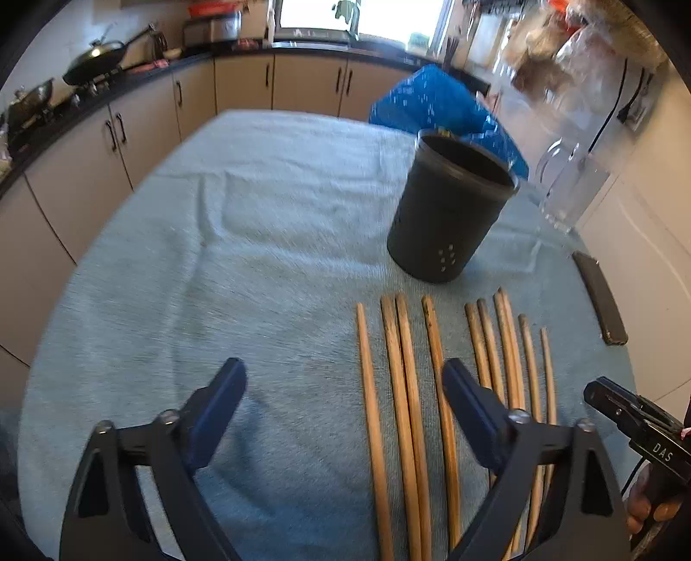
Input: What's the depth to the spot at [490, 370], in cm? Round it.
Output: 18 cm
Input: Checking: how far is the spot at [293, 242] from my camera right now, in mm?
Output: 214 mm
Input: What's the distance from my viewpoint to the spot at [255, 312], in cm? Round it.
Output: 17 cm
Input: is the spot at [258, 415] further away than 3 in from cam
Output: yes
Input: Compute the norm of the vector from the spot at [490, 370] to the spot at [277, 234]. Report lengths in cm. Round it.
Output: 21 cm
